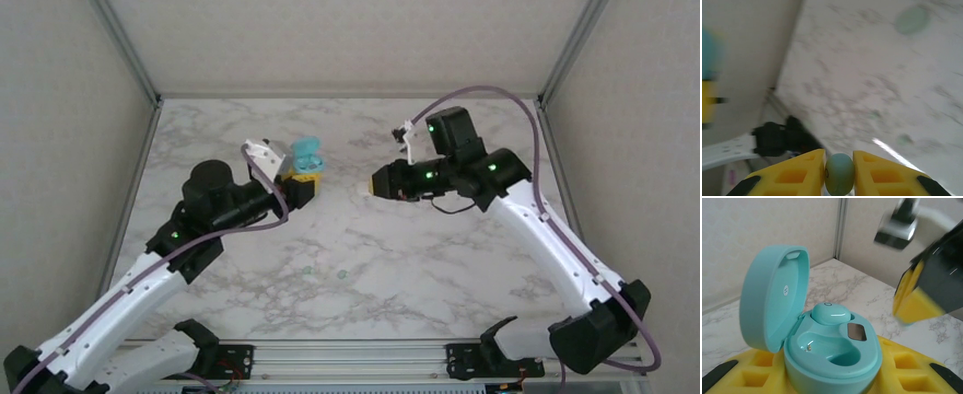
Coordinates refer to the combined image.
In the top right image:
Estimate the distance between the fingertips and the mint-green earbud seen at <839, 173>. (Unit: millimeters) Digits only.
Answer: 13
